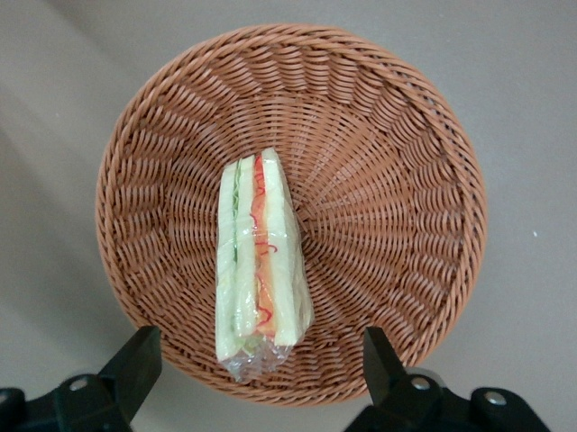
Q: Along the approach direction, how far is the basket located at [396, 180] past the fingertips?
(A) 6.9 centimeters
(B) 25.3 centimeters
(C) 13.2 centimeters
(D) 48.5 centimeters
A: (C) 13.2 centimeters
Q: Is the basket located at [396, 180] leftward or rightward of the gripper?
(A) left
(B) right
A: (B) right
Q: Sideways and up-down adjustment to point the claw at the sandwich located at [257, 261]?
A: left 0.9 centimeters and up 1.7 centimeters
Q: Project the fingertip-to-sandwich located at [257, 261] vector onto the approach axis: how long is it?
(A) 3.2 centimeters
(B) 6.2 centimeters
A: (B) 6.2 centimeters
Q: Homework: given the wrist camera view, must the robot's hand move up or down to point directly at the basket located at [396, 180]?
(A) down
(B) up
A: (B) up
